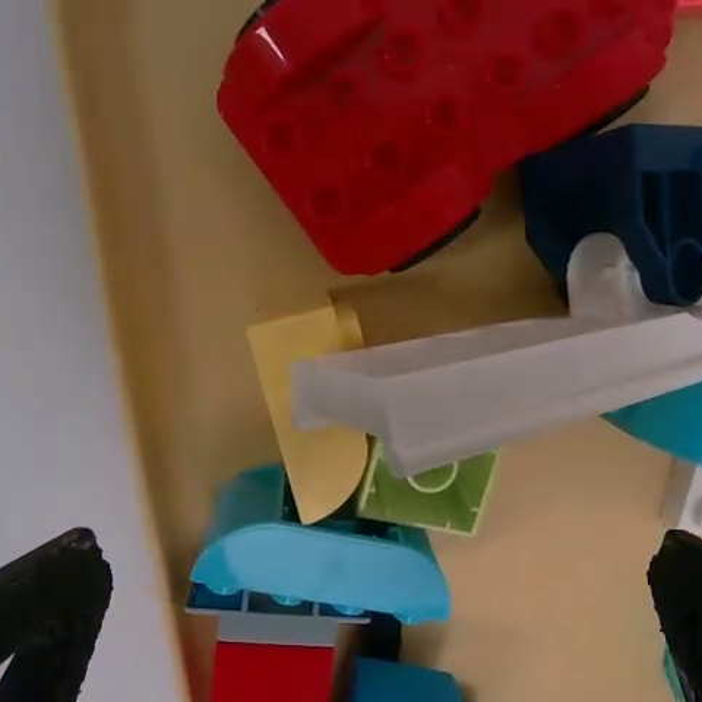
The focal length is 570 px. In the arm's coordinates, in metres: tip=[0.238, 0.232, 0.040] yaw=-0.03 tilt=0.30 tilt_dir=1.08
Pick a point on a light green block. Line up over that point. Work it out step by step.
Light green block: at (443, 500)
Spot straight below the gripper: (353, 476)
Error right in the image ≈ 0.024 m
Error up in the image ≈ -0.012 m
Image right, in the arm's axes = (cos(yaw), sin(yaw)) = (cos(-0.03), sin(-0.03)) = (1.000, -0.030)
Image up, in the arm's axes = (-sin(yaw), cos(yaw)) = (0.030, 1.000)
Move = error right × image right + error up × image up = 0.024 × (1.000, -0.030) + (-0.012) × (0.030, 1.000) = (0.024, -0.013) m
Goal = tip + move = (0.238, 0.232) + (0.024, -0.013) = (0.262, 0.219) m
Length of the move = √(0.024² + (-0.013)²) = 0.027 m
Lined up before moving (within 0.02 m)? 0.027 ≥ 0.02, so no
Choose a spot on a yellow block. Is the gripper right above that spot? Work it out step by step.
Yellow block: at (323, 459)
Spot straight below the gripper: (353, 476)
Error right in the image ≈ -0.006 m
Error up in the image ≈ 0.005 m
Image right, in the arm's axes = (cos(yaw), sin(yaw)) = (cos(-0.03), sin(-0.03)) = (1.000, -0.030)
Image up, in the arm's axes = (-sin(yaw), cos(yaw)) = (0.030, 1.000)
Move = error right × image right + error up × image up = -0.006 × (1.000, -0.030) + 0.005 × (0.030, 1.000) = (-0.006, 0.005) m
Goal = tip + move = (0.238, 0.232) + (-0.006, 0.005) = (0.232, 0.237) m
Length of the move = √((-0.006)² + 0.005²) = 0.008 m
Lined up (within 0.02 m)? 0.008 < 0.02, so yes
